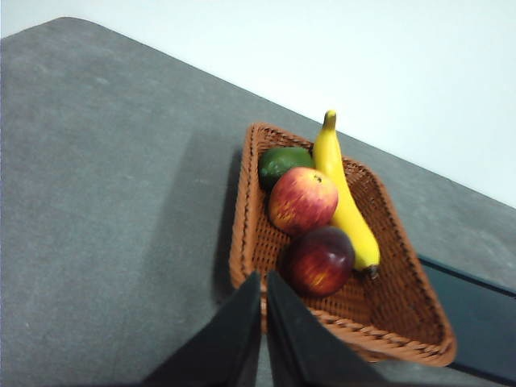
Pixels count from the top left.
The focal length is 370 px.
Operator: How far in the gripper's pointing direction does the banana seen at (343, 197) lie beyond the fingertips (meters)?
Robot: about 0.293 m
Operator: from the fingertips, is the red-orange fruit seen at (301, 199) under 0.6 m away
Robot: yes
Operator: Is the green fruit seen at (283, 163) still farther away than 0.2 m along the line the tool tip is pointing?
Robot: yes
Operator: Say whether the green fruit seen at (283, 163) is left of the gripper.
Robot: no
